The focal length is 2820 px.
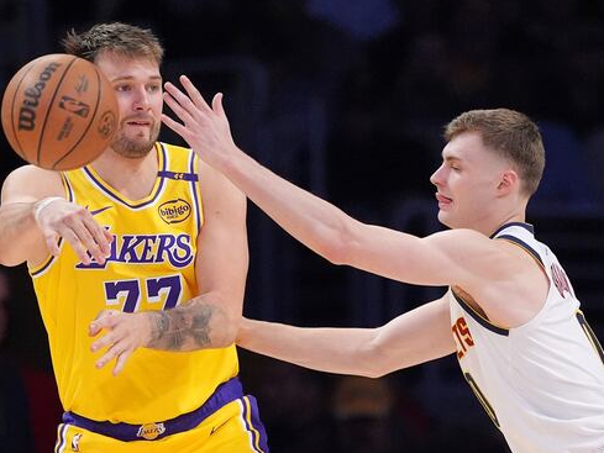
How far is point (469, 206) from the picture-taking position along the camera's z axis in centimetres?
1173

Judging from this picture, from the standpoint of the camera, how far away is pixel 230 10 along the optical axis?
2430cm

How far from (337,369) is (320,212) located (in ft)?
6.49

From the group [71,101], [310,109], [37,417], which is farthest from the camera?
[310,109]

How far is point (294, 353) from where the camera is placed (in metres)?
12.8

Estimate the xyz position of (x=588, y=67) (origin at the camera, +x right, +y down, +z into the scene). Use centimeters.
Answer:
(232, -129, 2287)

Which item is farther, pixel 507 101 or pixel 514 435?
pixel 507 101

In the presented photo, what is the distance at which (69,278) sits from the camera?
12.0 m

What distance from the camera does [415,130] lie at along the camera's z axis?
70.1ft

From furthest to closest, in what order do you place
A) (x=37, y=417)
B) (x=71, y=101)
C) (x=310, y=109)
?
(x=310, y=109)
(x=37, y=417)
(x=71, y=101)

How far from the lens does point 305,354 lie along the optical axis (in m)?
12.8

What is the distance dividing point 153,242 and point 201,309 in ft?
1.45

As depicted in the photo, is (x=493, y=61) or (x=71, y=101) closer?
(x=71, y=101)

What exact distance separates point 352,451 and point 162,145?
6.56 meters

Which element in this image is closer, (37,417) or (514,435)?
(514,435)

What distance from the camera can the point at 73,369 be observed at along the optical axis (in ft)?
39.7

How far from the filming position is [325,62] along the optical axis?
935 inches

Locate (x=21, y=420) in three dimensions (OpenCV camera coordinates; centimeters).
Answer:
(-177, 123, 1783)

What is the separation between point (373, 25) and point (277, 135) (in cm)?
314

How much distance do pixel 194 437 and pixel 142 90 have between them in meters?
1.50

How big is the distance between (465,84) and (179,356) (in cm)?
1090

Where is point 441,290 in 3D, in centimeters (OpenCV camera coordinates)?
(100, 46, 2032)

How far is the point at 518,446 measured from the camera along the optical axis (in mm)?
11543
